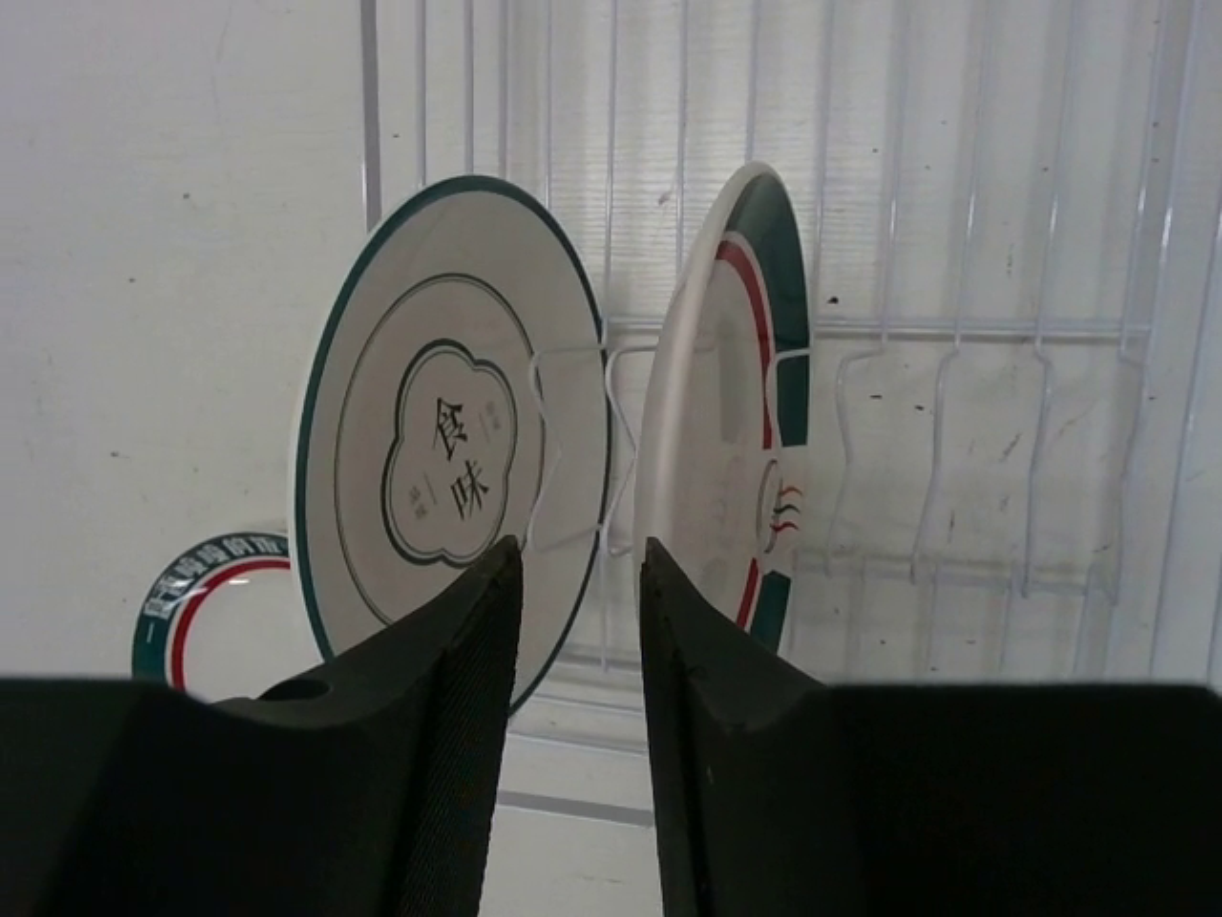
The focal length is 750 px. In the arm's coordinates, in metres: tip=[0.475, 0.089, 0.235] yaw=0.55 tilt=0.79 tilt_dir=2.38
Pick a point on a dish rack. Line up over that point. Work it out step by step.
Dish rack: pixel (999, 167)
Spot straight below the gripper: (716, 445)
Offset right in the image ~ 0.117 m
Offset up in the image ~ 0.123 m
Image right, in the arm's axes = (cos(yaw), sin(yaw)) = (cos(0.55), sin(0.55)) = (0.853, 0.523)
Image up, in the arm's axes = (-sin(yaw), cos(yaw)) = (-0.523, 0.853)
Move = offset right * image right + offset up * image up = 0.117 * (0.853, 0.523) + 0.123 * (-0.523, 0.853) = (0.035, 0.166) m
New position = tip + move = (0.475, 0.089) + (0.035, 0.166) = (0.510, 0.255) m
Distance to move = sqrt(0.035**2 + 0.166**2) = 0.170 m
Lined up already (within 0.02 m)? 0.170 >= 0.02, so no
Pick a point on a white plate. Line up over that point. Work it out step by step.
White plate: pixel (222, 629)
Spot straight below the gripper: (716, 445)
Offset right in the image ~ -0.288 m
Offset up in the image ~ -0.118 m
Image right, in the arm's axes = (cos(yaw), sin(yaw)) = (cos(0.55), sin(0.55)) = (0.853, 0.523)
Image up, in the arm's axes = (-sin(yaw), cos(yaw)) = (-0.523, 0.853)
Move = offset right * image right + offset up * image up = -0.288 * (0.853, 0.523) + (-0.118) * (-0.523, 0.853) = (-0.184, -0.251) m
New position = tip + move = (0.475, 0.089) + (-0.184, -0.251) = (0.291, -0.162) m
Distance to move = sqrt((-0.184)**2 + (-0.251)**2) = 0.311 m
Lined up already (within 0.02 m)? 0.311 >= 0.02, so no
